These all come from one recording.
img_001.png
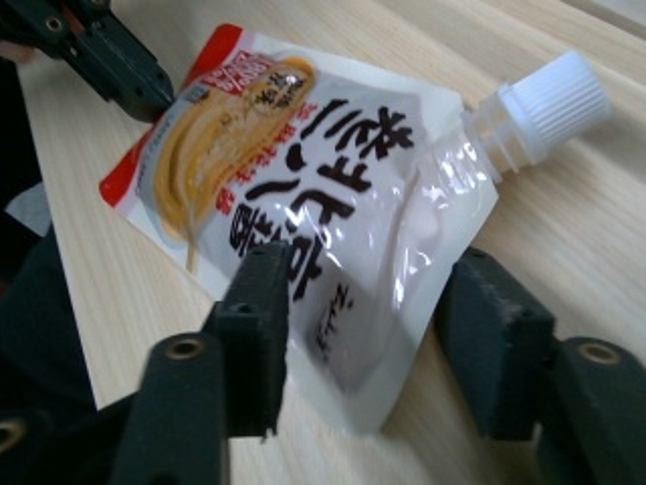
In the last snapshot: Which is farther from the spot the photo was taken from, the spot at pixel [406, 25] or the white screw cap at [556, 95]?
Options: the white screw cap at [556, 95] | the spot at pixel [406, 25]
the spot at pixel [406, 25]
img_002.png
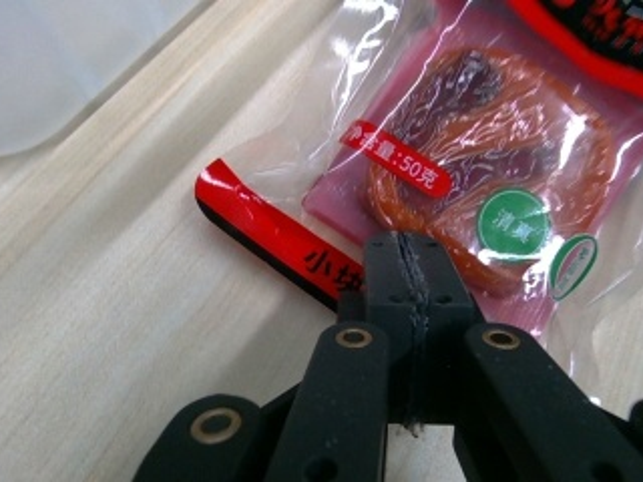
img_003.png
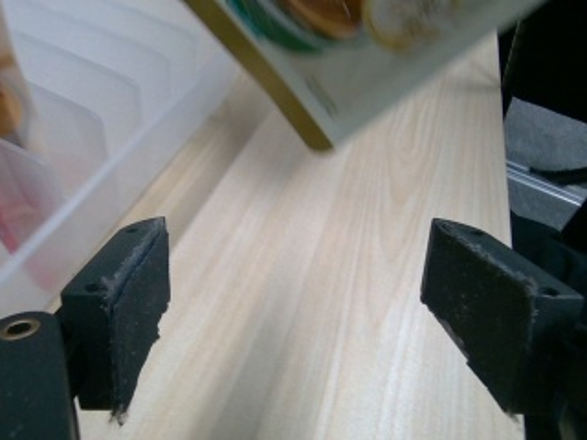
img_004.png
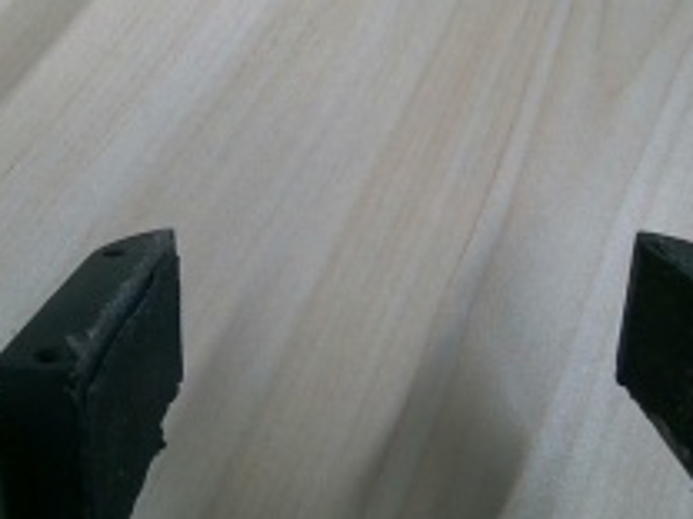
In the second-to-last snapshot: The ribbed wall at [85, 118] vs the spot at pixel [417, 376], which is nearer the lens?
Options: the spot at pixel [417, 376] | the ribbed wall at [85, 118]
the ribbed wall at [85, 118]
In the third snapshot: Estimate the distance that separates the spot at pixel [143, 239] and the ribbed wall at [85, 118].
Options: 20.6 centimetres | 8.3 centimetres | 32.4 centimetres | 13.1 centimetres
8.3 centimetres
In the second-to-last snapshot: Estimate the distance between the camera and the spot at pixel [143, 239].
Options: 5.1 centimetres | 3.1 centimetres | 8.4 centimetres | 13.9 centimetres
8.4 centimetres
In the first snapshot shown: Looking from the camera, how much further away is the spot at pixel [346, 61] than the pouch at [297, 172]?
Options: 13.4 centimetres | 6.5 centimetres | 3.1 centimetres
3.1 centimetres
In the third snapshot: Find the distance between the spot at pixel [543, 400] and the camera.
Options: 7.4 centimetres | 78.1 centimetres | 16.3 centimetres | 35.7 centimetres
7.4 centimetres
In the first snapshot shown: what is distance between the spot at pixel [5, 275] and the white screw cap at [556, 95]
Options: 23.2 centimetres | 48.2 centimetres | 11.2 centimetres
48.2 centimetres
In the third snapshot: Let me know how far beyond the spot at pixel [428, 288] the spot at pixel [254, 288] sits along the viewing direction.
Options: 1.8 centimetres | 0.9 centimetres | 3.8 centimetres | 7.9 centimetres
7.9 centimetres
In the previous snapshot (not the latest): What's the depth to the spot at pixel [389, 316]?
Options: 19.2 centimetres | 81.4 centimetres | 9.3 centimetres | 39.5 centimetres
19.2 centimetres
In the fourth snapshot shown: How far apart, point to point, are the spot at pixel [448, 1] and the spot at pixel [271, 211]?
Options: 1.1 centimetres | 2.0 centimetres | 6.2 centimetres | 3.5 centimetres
6.2 centimetres
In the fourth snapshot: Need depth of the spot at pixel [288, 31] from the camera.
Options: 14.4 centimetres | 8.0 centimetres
14.4 centimetres
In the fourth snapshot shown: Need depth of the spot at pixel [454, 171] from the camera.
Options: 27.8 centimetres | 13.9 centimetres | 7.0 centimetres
13.9 centimetres
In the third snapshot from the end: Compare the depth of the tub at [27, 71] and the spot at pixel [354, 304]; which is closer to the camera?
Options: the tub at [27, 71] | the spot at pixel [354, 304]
the spot at pixel [354, 304]
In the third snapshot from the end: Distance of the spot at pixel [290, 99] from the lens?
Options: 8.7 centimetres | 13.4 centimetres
13.4 centimetres
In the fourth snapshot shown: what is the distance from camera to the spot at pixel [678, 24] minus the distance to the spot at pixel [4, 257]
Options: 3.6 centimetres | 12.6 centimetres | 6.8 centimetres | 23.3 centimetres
3.6 centimetres
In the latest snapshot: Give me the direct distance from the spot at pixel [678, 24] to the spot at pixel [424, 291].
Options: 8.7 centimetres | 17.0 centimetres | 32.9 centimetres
8.7 centimetres
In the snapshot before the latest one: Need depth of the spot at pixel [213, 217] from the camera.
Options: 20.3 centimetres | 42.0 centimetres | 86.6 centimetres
20.3 centimetres
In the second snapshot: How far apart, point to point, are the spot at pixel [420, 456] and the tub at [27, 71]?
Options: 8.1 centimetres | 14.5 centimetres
14.5 centimetres
